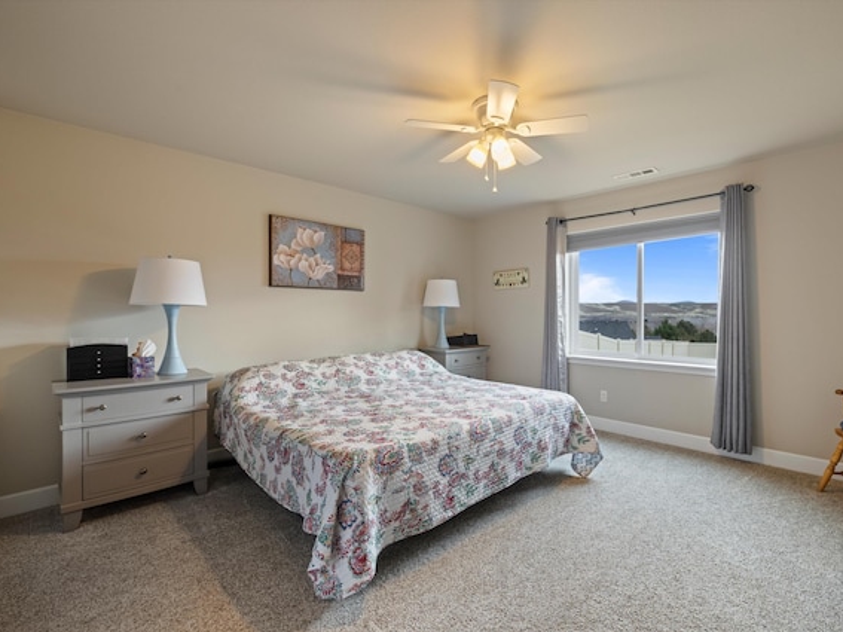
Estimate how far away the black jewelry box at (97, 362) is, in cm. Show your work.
Edges: (66, 363), (129, 359)
Physical size ~ 38.2 cm
Size in pixels = sqrt((129 - 66)**2 + (363 - 359)**2) = 63 px
Focal length ~ 410 px
Distance = focal length * physical size / size in pixels = 410 * 38.2 / 63 = 248.6 cm
